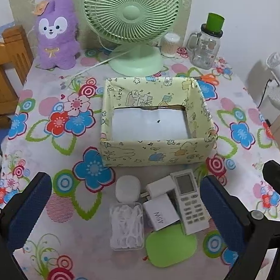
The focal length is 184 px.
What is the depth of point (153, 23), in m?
0.349
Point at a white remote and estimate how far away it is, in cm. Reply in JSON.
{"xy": [189, 201], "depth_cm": 28.9}
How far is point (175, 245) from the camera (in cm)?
26.1
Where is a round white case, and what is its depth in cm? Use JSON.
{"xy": [128, 188], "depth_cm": 31.8}
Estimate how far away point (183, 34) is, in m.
0.604
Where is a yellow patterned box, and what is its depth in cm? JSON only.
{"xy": [157, 153], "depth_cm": 30.5}
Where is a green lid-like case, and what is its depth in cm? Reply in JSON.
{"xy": [170, 246], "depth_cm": 26.0}
